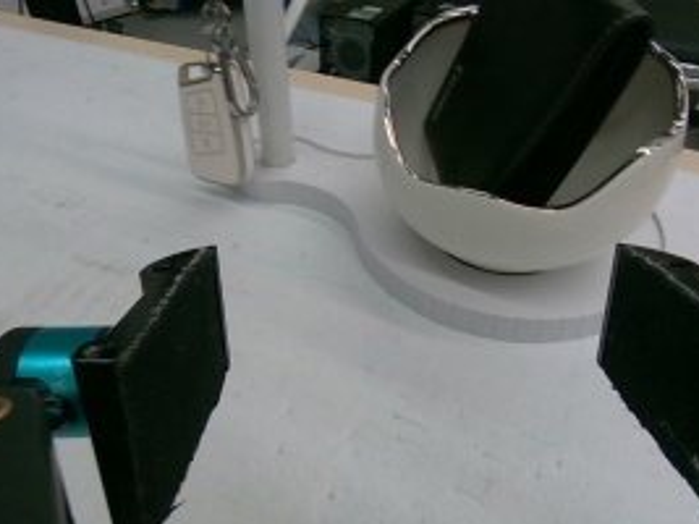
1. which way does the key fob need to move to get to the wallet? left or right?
Right
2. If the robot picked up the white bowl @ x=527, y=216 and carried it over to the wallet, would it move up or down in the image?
Up
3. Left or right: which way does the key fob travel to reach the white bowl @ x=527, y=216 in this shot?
Right
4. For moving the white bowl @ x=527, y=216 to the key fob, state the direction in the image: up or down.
Up
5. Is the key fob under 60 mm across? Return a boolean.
True
